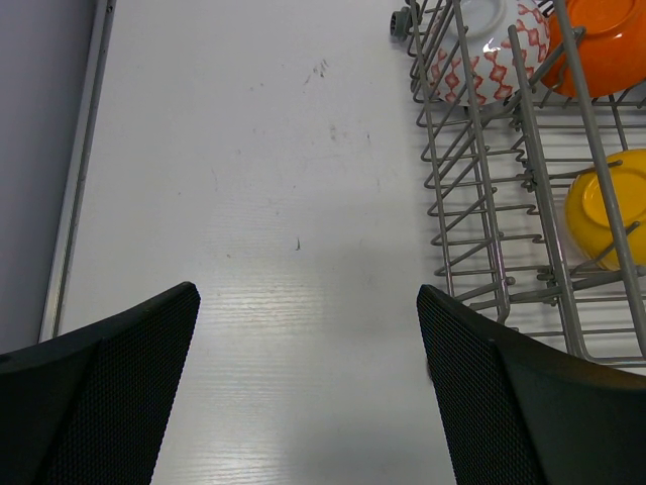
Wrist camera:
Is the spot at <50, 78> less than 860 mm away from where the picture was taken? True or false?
True.
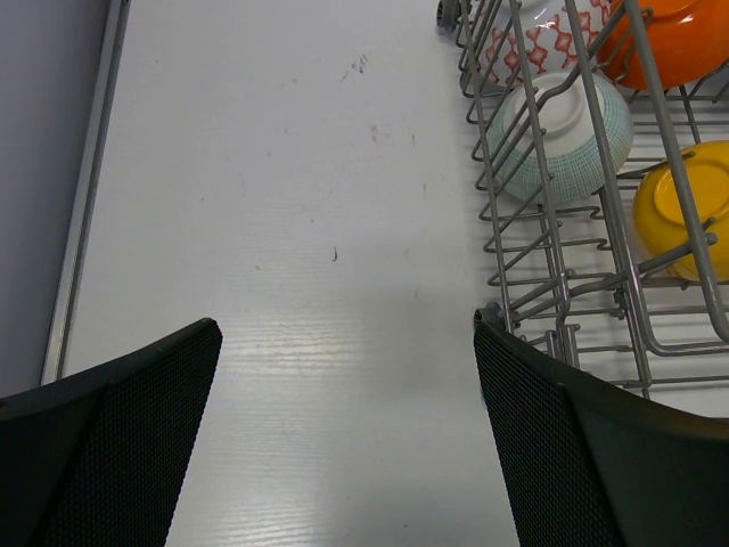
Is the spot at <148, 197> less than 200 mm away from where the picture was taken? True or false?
False.
